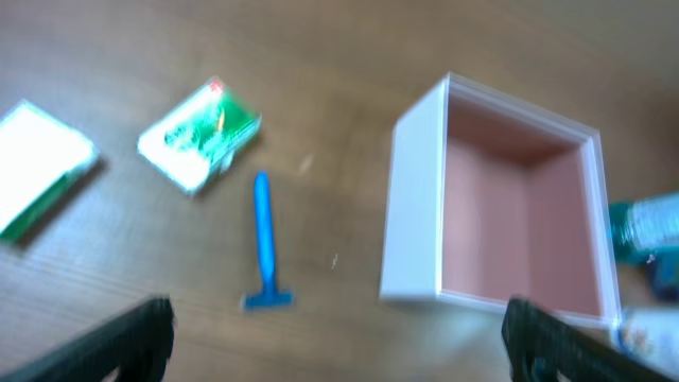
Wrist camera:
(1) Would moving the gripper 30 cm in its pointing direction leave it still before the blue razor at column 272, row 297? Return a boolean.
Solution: false
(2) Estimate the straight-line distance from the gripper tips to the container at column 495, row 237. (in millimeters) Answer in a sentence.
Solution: Right now, the container at column 495, row 237 is 352 mm from the gripper tips.
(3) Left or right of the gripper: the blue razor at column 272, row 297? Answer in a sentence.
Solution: The lateral correction needed for the blue razor at column 272, row 297 is to the left.
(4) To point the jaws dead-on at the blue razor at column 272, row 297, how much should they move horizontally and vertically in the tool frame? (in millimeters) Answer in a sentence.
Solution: To center the blue razor at column 272, row 297 on the tool axis, the gripper moves 55 mm left and 132 mm down.
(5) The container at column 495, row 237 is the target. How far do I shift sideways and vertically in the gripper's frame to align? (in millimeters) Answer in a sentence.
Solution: Aligning the claw with the container at column 495, row 237 in the gripper frame takes 181 mm right and 149 mm down.
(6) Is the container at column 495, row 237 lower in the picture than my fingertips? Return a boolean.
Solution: False.
